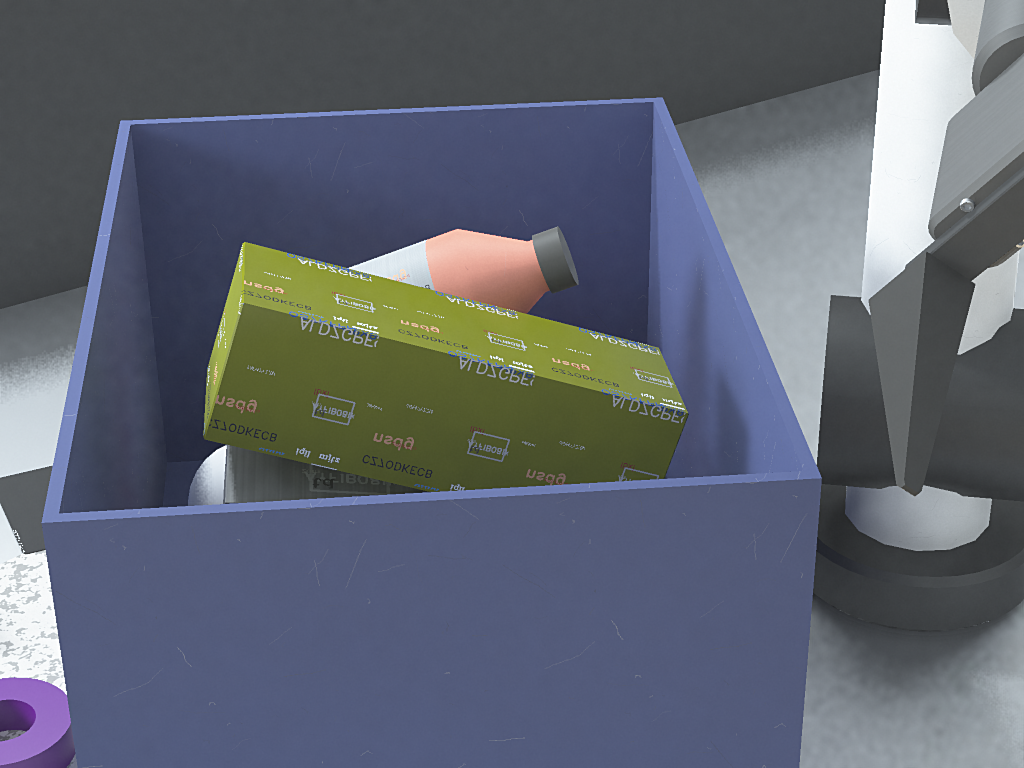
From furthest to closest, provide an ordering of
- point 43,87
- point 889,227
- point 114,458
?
point 43,87, point 889,227, point 114,458

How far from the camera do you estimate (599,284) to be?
3.906ft

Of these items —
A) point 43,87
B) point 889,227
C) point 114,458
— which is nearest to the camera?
point 114,458

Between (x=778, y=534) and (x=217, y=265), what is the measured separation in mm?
465

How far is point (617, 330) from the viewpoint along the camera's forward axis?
1.207m

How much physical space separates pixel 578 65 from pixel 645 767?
843 mm

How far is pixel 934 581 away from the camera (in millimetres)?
1057

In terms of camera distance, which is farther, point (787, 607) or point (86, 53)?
point (86, 53)

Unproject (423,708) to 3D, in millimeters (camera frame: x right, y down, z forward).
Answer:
(-36, 132, 834)

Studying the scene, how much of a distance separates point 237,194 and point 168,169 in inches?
1.59

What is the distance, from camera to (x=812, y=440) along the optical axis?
4.081 feet

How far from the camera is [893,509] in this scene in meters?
1.072

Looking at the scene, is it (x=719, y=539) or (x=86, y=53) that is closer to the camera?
(x=719, y=539)

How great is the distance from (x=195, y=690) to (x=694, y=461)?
34.0 centimetres

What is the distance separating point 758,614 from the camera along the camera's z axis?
82.6 cm

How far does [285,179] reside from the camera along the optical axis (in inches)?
44.88

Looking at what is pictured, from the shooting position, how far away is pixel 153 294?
116.7 cm

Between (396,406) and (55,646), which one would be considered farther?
(55,646)

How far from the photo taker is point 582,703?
84.0 centimetres

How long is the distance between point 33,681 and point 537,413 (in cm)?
30.7

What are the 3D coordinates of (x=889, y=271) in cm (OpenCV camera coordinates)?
(19.1, -5.7, 103.5)

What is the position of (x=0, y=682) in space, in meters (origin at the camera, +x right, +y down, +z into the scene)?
(-0.253, 0.148, 1.013)

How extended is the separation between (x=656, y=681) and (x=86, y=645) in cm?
23.0
